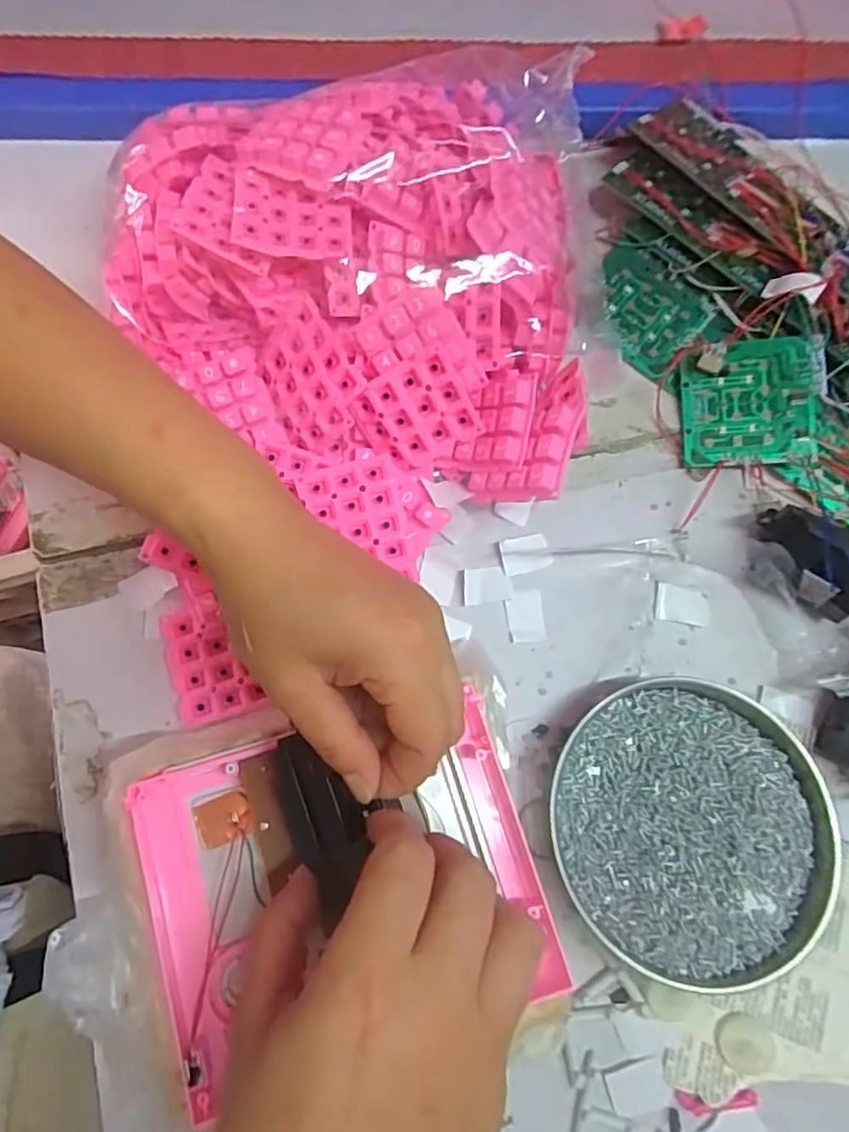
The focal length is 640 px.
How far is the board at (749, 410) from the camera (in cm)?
37.0
